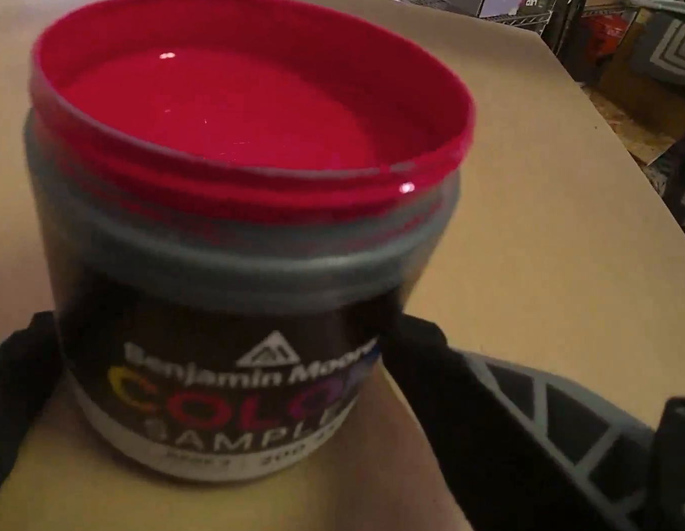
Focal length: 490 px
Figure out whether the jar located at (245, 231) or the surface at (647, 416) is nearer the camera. The jar located at (245, 231)
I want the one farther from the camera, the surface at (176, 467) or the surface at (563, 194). The surface at (563, 194)
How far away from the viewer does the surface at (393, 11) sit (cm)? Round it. 40 cm
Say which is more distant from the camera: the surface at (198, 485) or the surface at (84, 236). The surface at (198, 485)
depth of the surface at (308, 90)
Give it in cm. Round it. 11 cm
